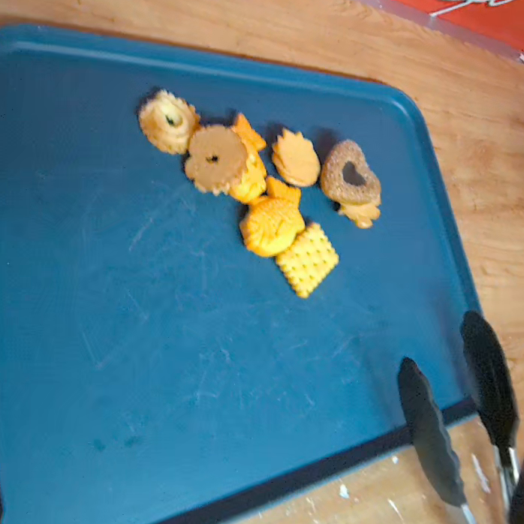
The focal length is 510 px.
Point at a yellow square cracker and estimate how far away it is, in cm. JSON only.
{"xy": [309, 259], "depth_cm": 34.9}
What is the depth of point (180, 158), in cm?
33.1
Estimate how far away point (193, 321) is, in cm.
29.7
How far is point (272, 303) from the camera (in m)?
0.331
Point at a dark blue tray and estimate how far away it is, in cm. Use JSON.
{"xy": [174, 393], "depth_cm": 27.7}
